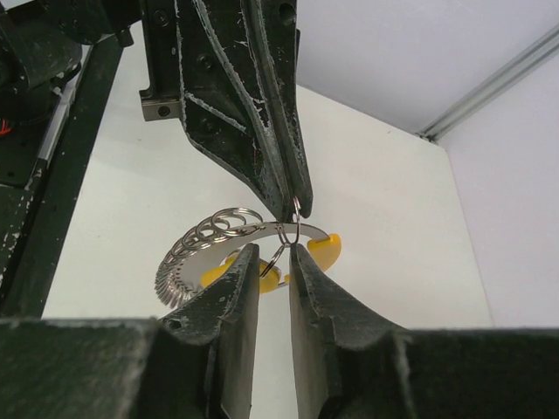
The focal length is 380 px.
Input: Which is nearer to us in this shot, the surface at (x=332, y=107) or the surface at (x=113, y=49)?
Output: The surface at (x=113, y=49)
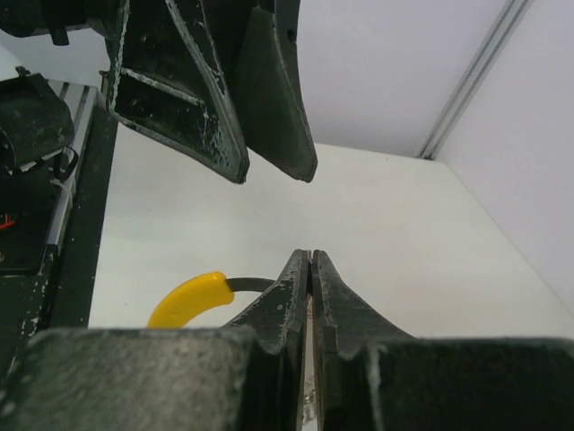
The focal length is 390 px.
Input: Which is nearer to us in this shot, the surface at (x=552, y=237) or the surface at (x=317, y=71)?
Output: The surface at (x=552, y=237)
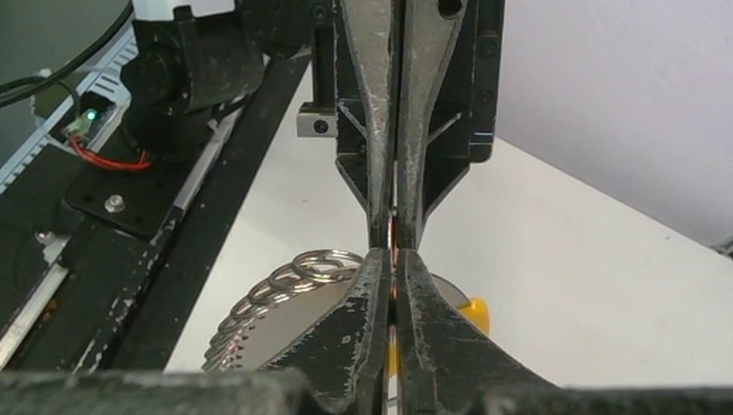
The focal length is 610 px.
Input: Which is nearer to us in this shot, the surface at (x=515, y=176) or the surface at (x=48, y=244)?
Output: The surface at (x=48, y=244)
